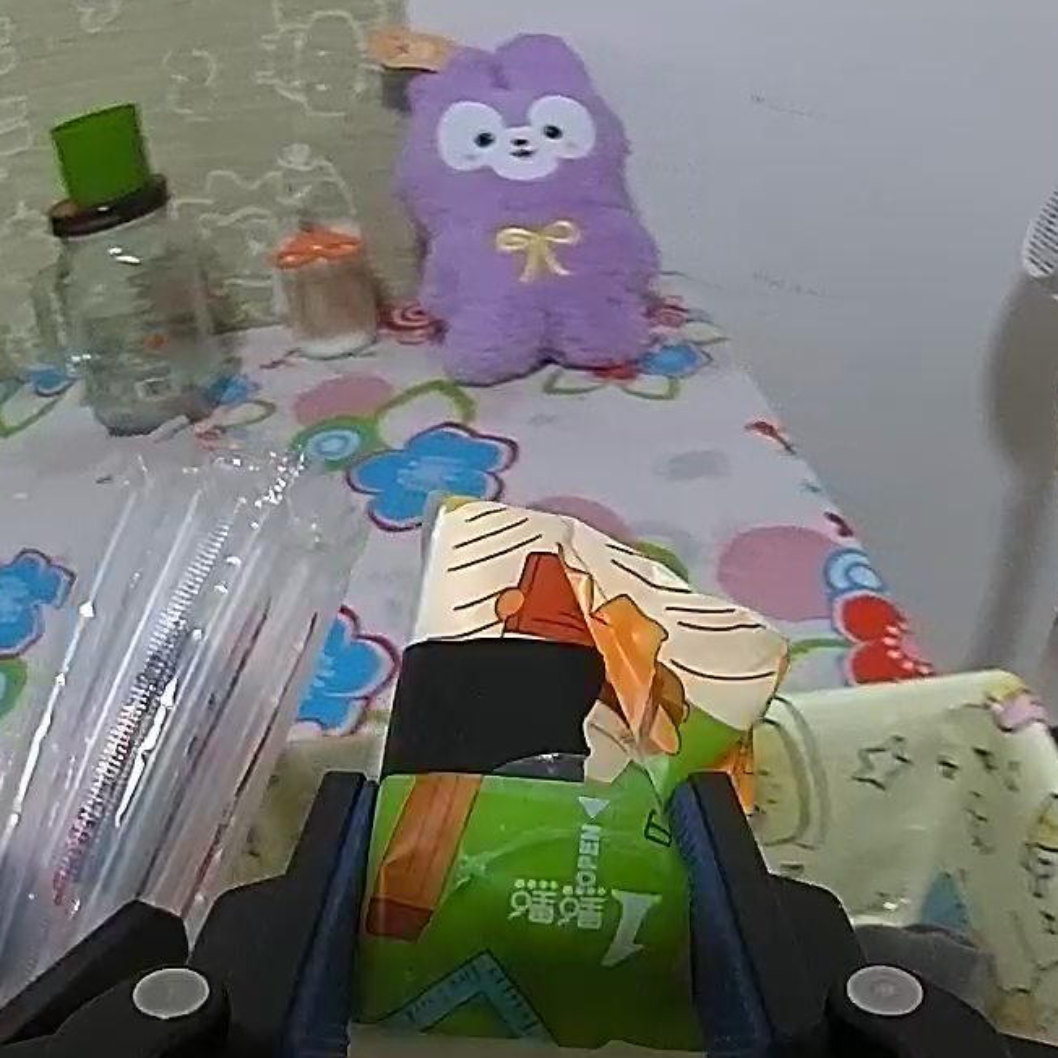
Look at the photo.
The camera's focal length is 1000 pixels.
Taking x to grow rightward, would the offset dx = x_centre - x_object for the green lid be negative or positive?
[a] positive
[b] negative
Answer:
a
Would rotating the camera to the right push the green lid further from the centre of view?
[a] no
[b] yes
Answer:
b
